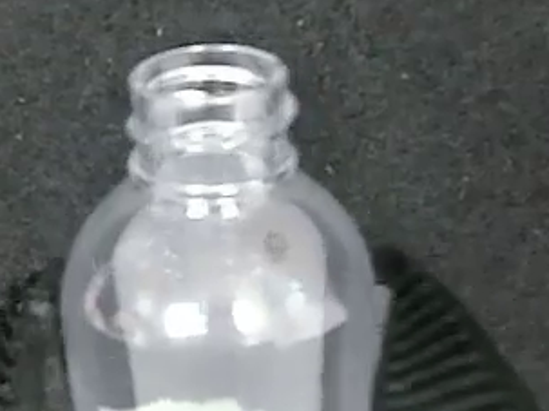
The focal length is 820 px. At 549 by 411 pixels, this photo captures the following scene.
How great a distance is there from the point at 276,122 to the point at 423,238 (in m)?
0.03

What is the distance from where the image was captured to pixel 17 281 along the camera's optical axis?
134mm

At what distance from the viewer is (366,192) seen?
129 millimetres

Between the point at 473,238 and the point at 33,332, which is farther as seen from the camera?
the point at 473,238

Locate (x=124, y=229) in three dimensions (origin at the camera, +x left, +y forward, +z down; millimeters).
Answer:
(22, 117, 3)

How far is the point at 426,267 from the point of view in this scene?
0.14 m

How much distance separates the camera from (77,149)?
12.3 cm

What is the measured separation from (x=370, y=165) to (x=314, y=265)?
0.063 ft

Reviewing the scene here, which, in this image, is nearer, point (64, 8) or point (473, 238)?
point (64, 8)

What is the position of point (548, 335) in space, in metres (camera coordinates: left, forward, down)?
(-0.045, 0.143, 0.022)

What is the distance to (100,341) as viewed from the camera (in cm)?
11.5

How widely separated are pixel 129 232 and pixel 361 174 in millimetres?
37

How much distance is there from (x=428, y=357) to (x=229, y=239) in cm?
3.0

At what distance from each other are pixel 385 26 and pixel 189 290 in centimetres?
4.6

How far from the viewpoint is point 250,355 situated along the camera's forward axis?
11.4 centimetres

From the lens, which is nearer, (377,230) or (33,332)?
(33,332)

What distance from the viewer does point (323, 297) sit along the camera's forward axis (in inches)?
4.65

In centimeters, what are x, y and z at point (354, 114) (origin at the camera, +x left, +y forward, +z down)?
(-1.2, 12.2, -1.3)

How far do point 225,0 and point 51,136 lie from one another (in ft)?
0.11

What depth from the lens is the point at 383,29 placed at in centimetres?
11.7

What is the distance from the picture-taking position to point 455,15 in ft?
0.38
